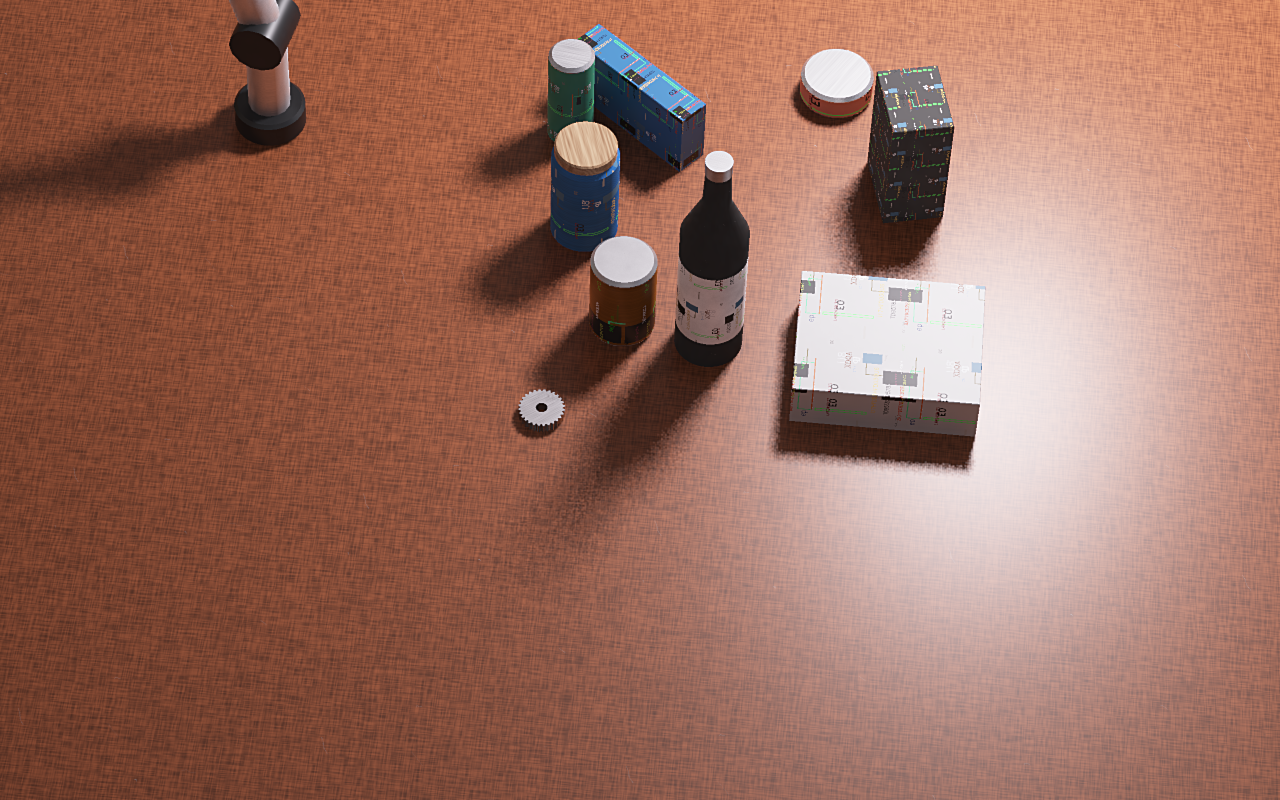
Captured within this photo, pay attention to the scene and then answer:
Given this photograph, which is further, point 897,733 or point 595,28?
point 595,28

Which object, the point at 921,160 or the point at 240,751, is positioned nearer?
the point at 240,751

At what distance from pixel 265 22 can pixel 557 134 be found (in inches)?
14.52

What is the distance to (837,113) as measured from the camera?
4.814 m

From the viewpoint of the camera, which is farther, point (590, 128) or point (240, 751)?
point (590, 128)

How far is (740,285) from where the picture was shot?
450.3 centimetres

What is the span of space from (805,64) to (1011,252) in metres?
0.344

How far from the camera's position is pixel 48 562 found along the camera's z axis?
14.443 feet

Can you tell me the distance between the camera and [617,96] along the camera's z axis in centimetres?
477.3

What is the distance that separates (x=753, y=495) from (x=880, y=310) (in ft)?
0.865

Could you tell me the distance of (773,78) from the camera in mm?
4862

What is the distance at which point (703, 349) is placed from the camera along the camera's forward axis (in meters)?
4.568

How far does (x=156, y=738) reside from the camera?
14.003ft

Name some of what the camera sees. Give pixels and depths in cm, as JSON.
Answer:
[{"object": "jar", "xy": [584, 186], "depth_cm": 459.4}]

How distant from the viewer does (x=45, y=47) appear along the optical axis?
4.862m

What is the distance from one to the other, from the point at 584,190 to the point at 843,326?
0.327 m

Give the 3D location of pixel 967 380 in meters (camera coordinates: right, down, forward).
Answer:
(0.357, -0.021, 4.515)

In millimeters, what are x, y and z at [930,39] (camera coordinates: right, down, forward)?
(345, -428, 4908)
